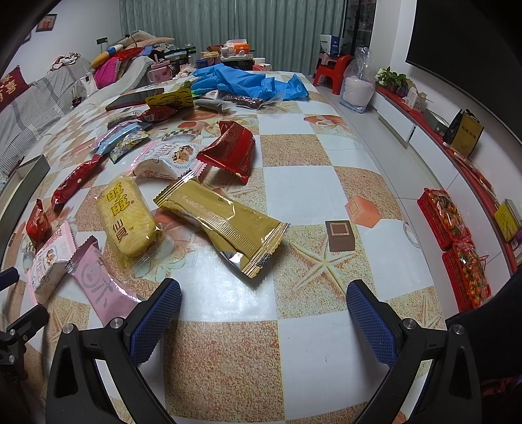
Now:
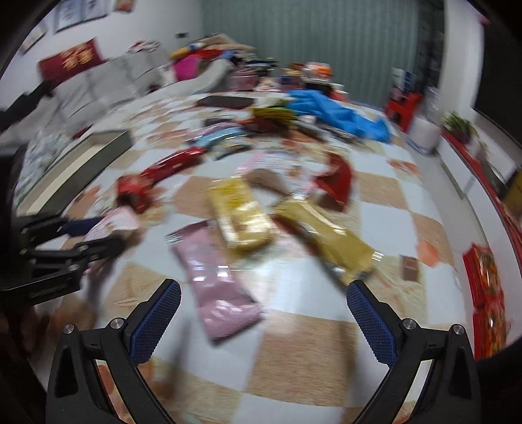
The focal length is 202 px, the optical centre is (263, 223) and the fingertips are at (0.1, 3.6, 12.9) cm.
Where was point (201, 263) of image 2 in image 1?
[94, 283]
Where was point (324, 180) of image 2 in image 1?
[209, 153]
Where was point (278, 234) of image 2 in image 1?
[166, 230]
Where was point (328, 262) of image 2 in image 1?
[223, 251]
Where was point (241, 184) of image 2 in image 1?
[125, 184]
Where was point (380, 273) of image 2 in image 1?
[298, 250]
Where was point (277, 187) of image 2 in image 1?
[167, 176]
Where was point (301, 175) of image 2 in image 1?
[191, 155]
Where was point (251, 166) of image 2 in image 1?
[140, 160]
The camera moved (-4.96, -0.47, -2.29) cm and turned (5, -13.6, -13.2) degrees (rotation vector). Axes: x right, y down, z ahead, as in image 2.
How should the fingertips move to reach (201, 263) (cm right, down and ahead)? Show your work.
Same point in image 1: (94, 283)
Lens distortion: too large to triangulate
Estimated depth ≈ 14.1 cm
Right of the camera ≈ -4.5 cm
Down from the camera ≈ 3.0 cm
From the fingertips = (right, down, depth) − fingertips = (-4.5, 3.0, 14.1) − (0.1, 3.6, 12.9) = (-4.6, -0.6, 1.2) cm
Between the fingers? maybe
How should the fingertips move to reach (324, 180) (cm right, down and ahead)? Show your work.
Same point in image 1: (209, 153)
Lens distortion: too large to triangulate
Estimated depth ≈ 18.3 cm
Right of the camera ≈ 5.8 cm
Down from the camera ≈ -4.1 cm
From the fingertips = (right, down, depth) − fingertips = (5.8, -4.1, 18.3) − (0.1, 3.6, 12.9) = (5.7, -7.7, 5.4) cm
Between the fingers? no
